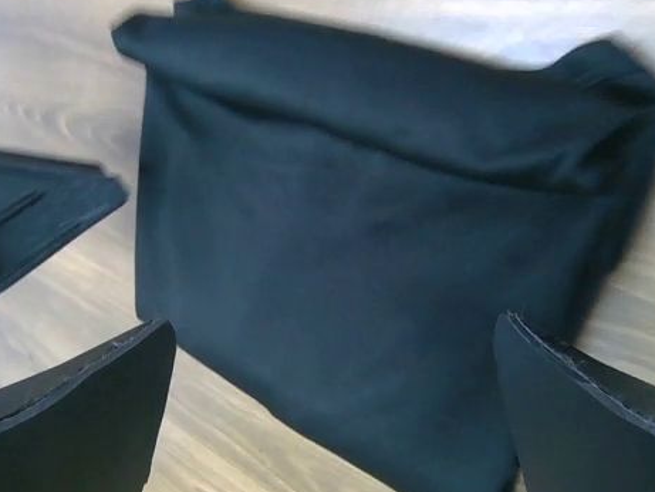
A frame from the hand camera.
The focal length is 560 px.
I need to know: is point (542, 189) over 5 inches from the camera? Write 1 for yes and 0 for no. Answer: 1
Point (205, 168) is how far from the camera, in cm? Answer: 31.3 centimeters or so.
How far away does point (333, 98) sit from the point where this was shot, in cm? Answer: Roughly 24.0 centimeters from the viewpoint.
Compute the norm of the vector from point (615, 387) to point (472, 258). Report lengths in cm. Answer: Best guess: 13.3 centimeters.
